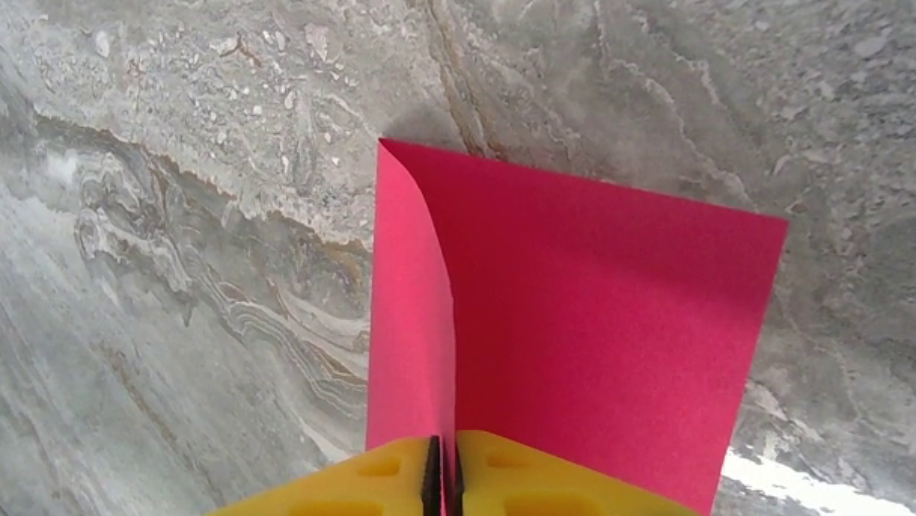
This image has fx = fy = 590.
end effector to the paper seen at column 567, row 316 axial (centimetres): 3.9
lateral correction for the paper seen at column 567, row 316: right
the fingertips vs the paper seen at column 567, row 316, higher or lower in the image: lower
